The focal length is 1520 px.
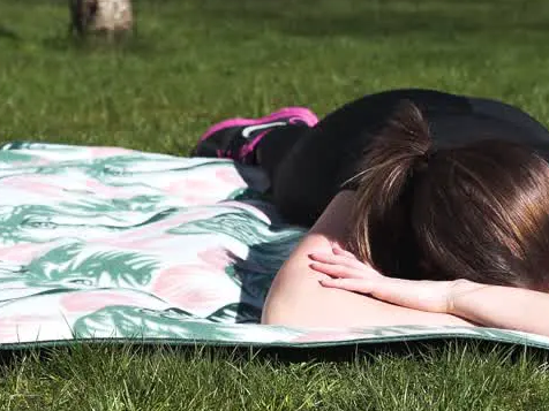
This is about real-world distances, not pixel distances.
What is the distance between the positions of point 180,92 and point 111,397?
21.0 feet

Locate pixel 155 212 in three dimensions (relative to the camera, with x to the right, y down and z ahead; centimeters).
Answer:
(-44, 3, 559)

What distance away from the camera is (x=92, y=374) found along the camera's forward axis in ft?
11.6

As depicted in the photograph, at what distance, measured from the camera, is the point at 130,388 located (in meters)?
3.45

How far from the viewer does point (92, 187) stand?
5.98 meters

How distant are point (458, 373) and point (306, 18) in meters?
12.1

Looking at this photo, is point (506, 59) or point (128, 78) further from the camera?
point (506, 59)

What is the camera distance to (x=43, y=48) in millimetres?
11566

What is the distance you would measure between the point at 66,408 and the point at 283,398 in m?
0.50

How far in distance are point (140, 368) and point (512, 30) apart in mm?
12164

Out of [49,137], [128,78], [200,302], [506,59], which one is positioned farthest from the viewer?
[506,59]

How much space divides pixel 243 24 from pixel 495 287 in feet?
35.5

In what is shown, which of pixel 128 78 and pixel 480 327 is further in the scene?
pixel 128 78

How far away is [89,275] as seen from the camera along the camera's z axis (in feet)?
14.9

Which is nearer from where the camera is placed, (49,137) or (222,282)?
(222,282)

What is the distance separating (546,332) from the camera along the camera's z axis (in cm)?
389

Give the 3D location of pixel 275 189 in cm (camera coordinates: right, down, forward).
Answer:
(0, -6, 568)

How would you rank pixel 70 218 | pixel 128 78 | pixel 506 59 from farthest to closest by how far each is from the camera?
pixel 506 59 > pixel 128 78 > pixel 70 218

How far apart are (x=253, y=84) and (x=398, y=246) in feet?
19.4

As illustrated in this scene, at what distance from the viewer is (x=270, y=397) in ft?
11.3

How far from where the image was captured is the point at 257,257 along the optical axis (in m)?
4.91

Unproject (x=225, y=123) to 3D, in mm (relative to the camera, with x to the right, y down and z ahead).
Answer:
(-226, -376, 7033)

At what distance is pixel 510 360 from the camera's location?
3740 mm
